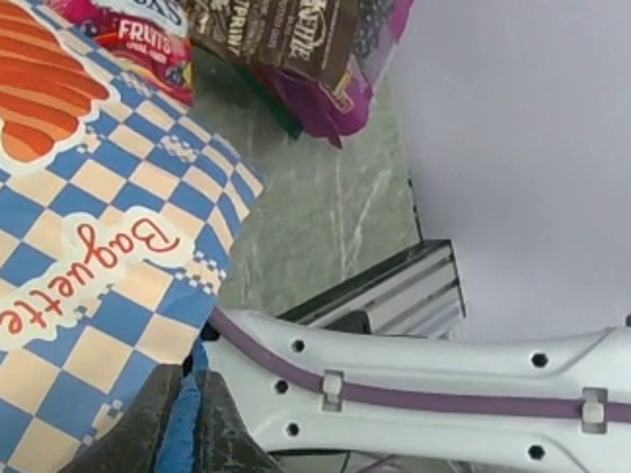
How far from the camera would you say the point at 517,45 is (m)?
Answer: 0.793 m.
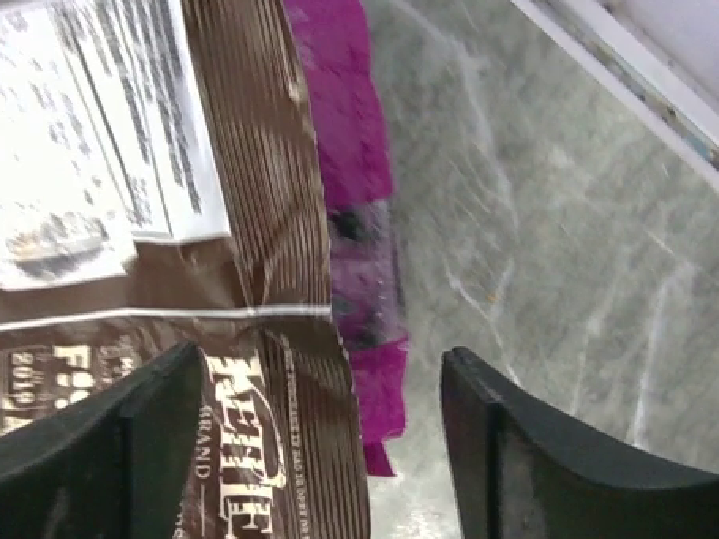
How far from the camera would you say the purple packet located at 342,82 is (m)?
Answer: 0.187 m.
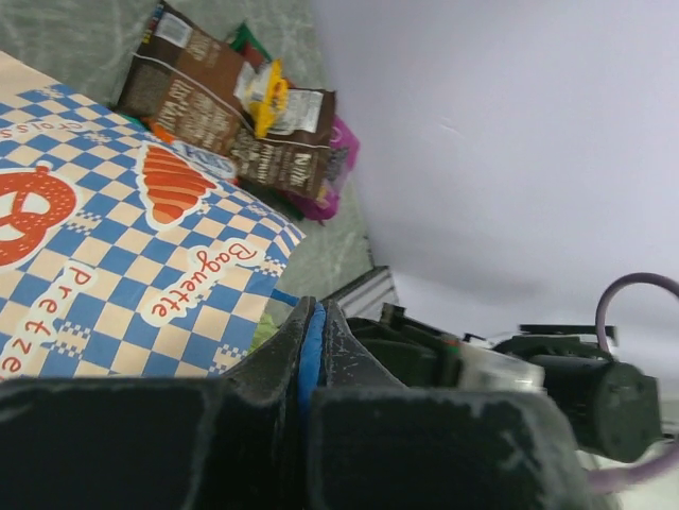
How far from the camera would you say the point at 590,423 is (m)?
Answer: 0.230 m.
